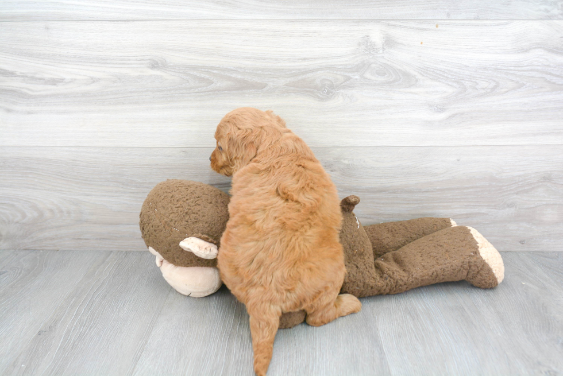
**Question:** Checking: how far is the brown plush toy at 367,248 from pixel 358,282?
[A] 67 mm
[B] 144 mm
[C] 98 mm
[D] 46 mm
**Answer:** A

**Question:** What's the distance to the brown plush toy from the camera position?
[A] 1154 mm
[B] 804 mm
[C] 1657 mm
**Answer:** B

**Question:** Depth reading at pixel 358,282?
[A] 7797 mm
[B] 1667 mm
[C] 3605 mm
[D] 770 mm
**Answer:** D

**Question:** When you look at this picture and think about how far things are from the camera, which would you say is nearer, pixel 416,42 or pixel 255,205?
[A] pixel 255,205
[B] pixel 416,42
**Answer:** A

